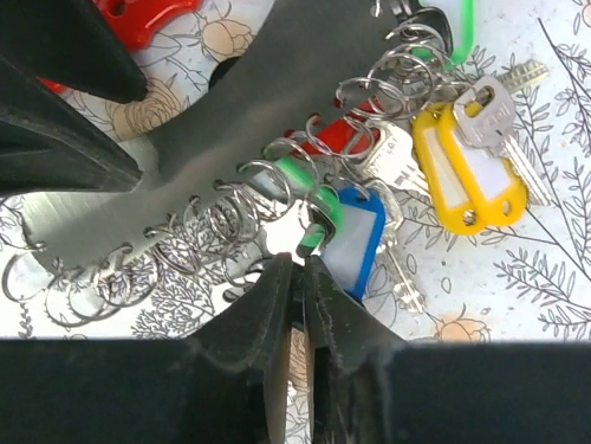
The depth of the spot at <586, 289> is seventeen centimetres.
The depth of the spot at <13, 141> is eleven centimetres.
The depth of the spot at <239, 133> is sixteen centimetres.
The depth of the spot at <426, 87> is sixteen centimetres.
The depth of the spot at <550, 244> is seventeen centimetres.
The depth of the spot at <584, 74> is sixteen centimetres.
